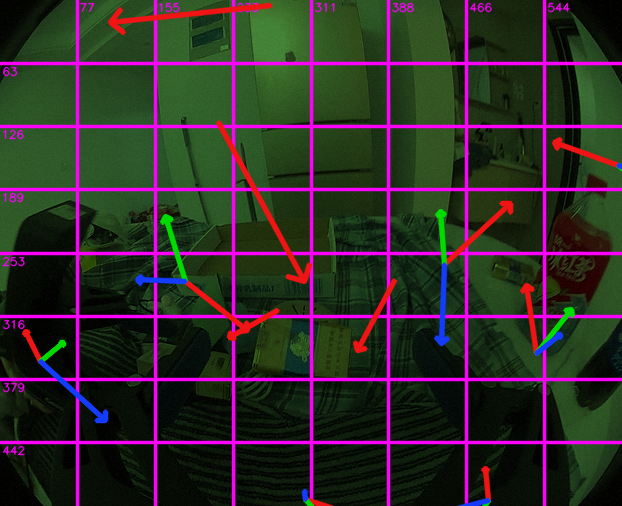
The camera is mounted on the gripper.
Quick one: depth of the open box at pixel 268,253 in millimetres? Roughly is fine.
Approximately 433 millimetres
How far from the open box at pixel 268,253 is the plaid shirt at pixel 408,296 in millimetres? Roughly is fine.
Approximately 256 millimetres
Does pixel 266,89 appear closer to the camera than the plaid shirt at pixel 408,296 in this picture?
No
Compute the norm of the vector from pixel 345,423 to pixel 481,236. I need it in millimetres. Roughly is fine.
Approximately 495 millimetres
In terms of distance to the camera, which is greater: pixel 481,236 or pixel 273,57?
Pixel 273,57
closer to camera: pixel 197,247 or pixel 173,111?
Pixel 197,247
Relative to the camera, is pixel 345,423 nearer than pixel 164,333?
Yes
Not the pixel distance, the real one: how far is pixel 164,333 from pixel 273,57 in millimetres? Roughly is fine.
Approximately 1186 millimetres
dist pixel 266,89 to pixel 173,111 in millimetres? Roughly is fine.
Approximately 1001 millimetres
